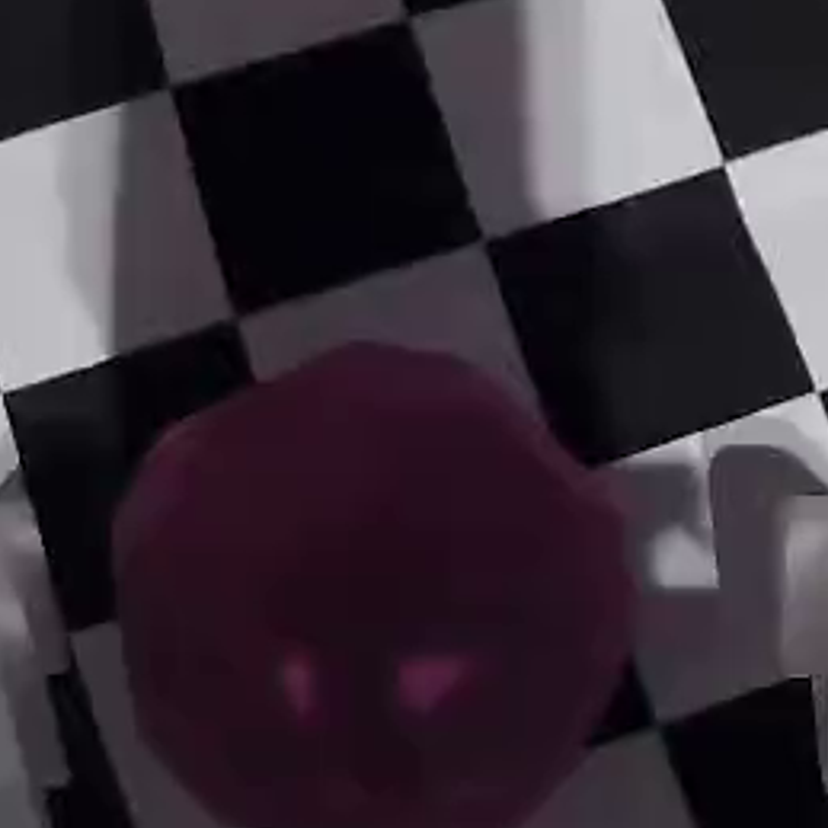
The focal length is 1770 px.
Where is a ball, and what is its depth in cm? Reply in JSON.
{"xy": [372, 596], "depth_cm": 10.1}
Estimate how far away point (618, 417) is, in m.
0.134
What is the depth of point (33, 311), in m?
0.133
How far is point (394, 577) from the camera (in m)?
0.102
